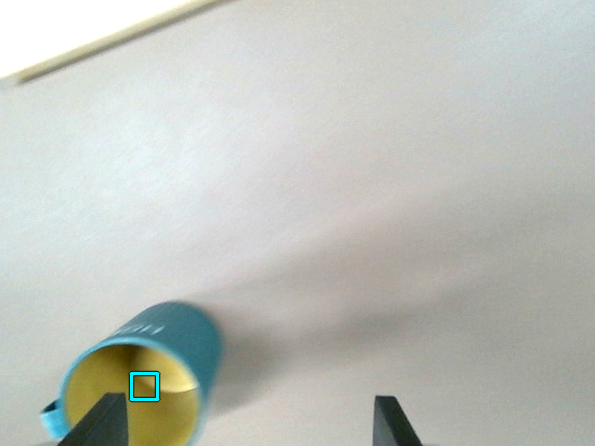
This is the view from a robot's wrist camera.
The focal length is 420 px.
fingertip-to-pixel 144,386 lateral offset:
9 cm left.
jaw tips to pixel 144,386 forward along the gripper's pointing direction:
16 cm.
